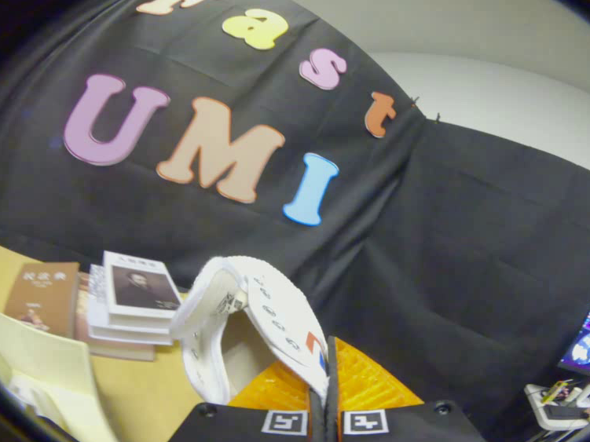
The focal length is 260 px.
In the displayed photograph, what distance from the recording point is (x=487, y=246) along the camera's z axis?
88.5 centimetres

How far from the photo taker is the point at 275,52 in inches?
30.92

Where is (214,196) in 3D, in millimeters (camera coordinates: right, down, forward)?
(-280, -99, 855)

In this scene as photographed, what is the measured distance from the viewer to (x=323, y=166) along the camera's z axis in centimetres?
105.8

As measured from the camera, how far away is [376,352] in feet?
3.427

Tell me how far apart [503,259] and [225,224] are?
114.0 centimetres

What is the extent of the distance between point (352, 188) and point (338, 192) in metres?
0.079

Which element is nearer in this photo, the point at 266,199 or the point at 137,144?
the point at 137,144

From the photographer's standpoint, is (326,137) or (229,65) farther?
(326,137)

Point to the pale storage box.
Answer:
(32, 363)

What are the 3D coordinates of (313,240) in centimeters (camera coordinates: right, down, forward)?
(8.0, 9.7, 110.3)

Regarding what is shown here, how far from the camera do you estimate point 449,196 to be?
3.551ft

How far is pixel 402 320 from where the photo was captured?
1014 mm

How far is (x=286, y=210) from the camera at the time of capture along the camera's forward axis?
1.023 meters

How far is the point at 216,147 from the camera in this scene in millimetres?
810

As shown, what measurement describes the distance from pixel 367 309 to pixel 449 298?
414mm

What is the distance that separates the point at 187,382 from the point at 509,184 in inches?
56.31
